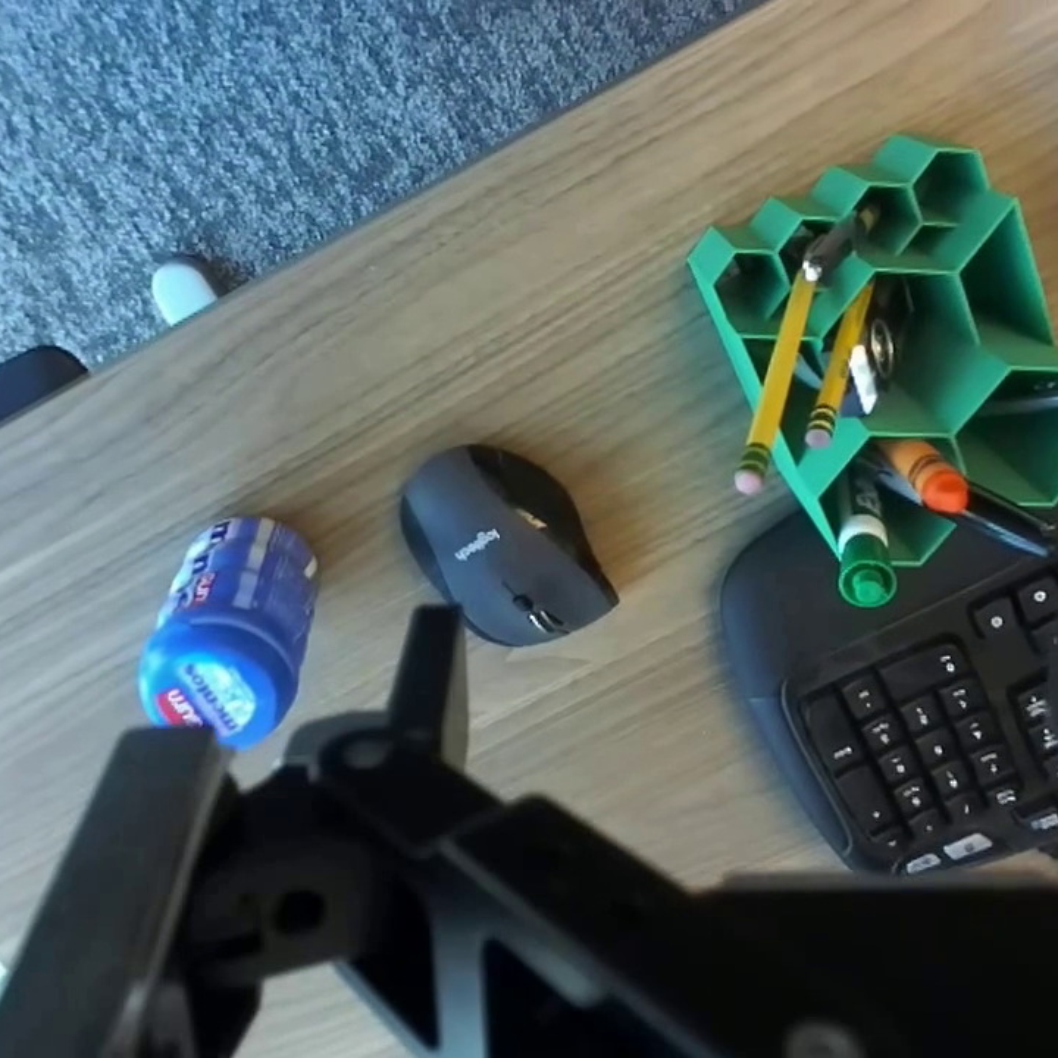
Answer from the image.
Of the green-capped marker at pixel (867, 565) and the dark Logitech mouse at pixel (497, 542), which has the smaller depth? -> The green-capped marker.
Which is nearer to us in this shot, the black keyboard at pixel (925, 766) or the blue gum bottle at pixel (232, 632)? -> The blue gum bottle.
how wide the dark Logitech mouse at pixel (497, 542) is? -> About 6.9 centimeters.
